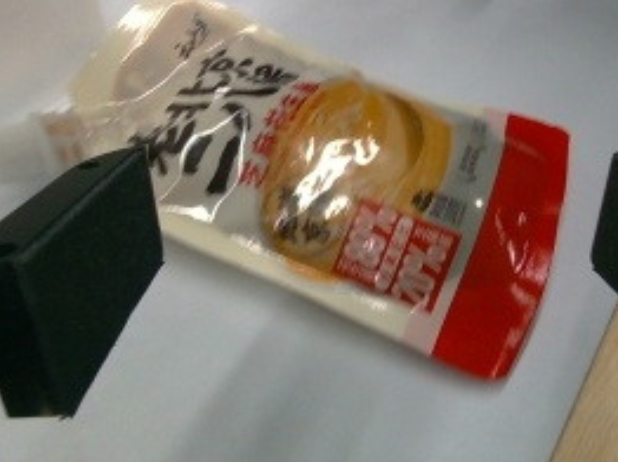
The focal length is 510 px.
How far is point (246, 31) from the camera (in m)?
0.195
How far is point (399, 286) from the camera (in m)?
0.139
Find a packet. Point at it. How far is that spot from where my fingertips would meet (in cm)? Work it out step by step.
Where the fingertips would meet: at (387, 195), depth ≈ 11.2 cm
Packet: at (371, 194), depth ≈ 14.7 cm
Ahead = object depth - fingertip depth = 14.7 - 11.2 = 3.5 cm
Right of the fingertips ≈ -0.2 cm
Down from the fingertips ≈ 0.0 cm
Total distance = sqrt(ahead^2 + right^2 + down^2) = sqrt(3.5^2 + (-0.2)^2 + 0.0^2) = 3.5 cm
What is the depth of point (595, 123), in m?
0.190
